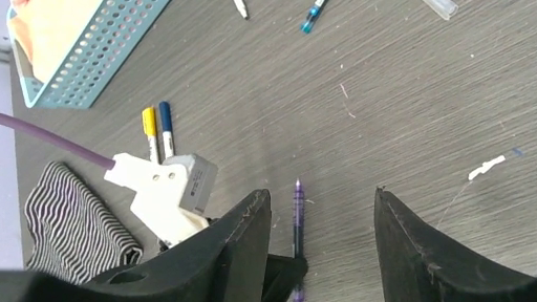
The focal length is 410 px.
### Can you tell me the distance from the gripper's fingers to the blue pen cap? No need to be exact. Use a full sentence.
Distance from the claw tips to the blue pen cap is estimated at 18 inches.

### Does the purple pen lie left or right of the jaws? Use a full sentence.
In the photo, the purple pen is found to the left of the gripper.

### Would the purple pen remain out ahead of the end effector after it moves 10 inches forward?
no

